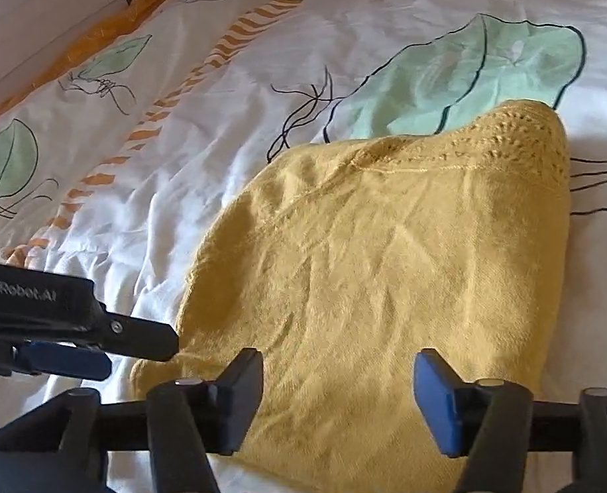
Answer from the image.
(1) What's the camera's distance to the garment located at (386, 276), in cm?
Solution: Looks like 23.5 centimetres.
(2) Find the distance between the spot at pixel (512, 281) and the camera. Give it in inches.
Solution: Maybe 7.6 inches.
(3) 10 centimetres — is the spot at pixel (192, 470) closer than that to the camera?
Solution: Yes.
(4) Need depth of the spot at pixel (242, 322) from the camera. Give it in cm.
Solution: 26.6 centimetres or so.
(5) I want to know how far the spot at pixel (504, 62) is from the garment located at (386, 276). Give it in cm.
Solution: About 27.6 centimetres, straight-line.
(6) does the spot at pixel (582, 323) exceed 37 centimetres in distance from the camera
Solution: No.
